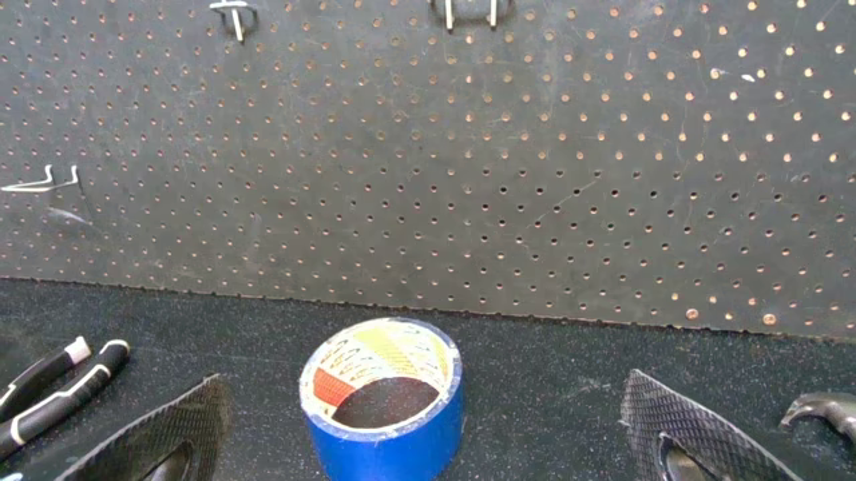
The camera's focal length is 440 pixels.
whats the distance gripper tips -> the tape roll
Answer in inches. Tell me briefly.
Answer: Around 8.3 inches, I'd say.
